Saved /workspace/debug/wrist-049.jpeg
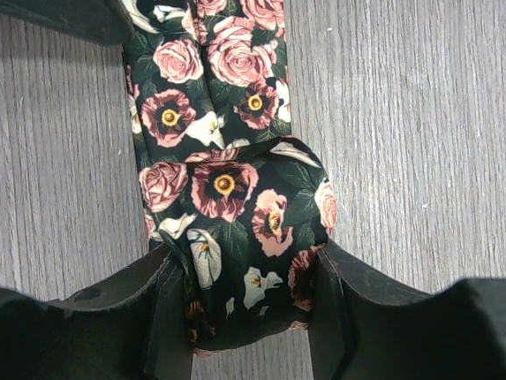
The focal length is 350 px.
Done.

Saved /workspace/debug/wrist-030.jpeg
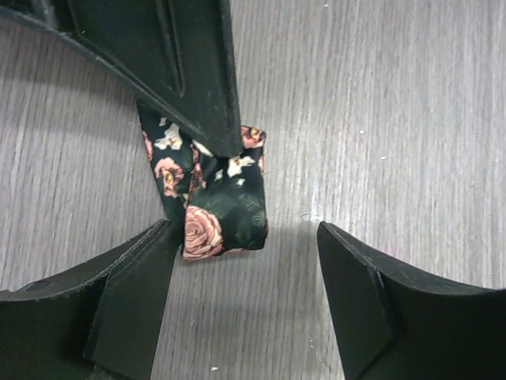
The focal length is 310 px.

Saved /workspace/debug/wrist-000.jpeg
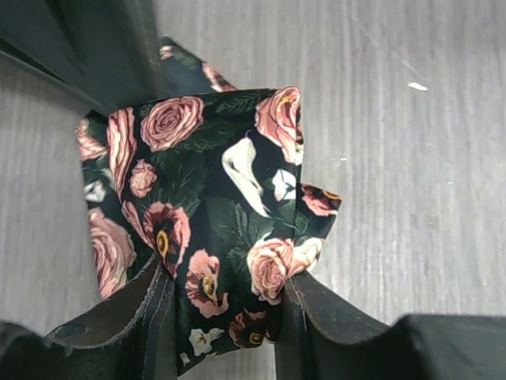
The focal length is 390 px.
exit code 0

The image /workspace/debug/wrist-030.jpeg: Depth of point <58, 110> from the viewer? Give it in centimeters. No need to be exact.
Around 16 cm.
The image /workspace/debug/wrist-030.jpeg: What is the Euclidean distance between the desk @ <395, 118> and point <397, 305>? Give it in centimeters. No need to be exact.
About 13 cm, straight-line.
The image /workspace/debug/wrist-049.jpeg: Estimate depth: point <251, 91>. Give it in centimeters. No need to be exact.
I'd say 15 cm.
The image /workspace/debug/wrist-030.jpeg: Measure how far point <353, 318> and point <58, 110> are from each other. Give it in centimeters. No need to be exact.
About 16 cm, straight-line.
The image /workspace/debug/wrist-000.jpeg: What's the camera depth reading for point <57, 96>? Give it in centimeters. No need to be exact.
Looks like 16 cm.
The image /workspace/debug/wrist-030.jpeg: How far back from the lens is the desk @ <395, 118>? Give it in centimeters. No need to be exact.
Close to 17 cm.
